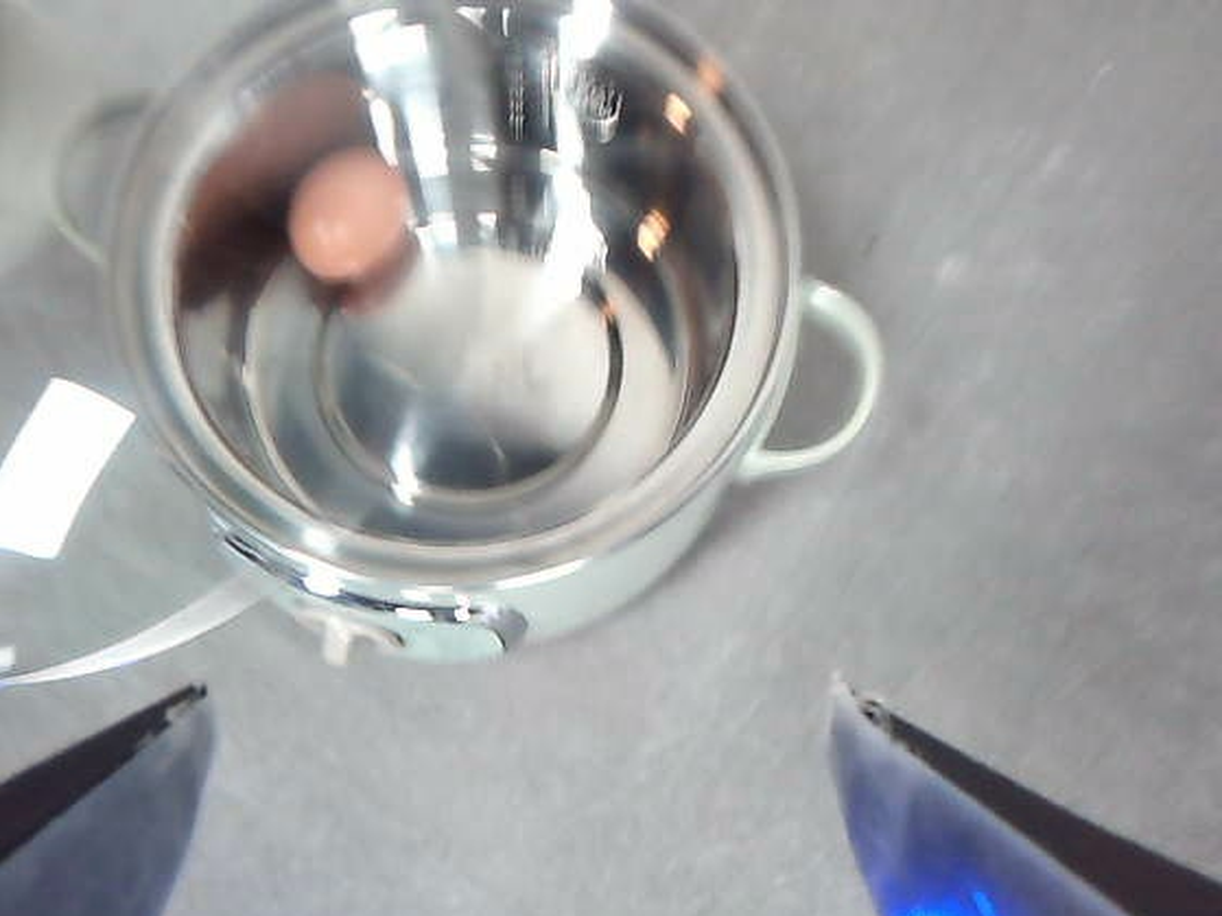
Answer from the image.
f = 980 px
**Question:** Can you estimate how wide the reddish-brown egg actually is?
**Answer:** 55 millimetres.

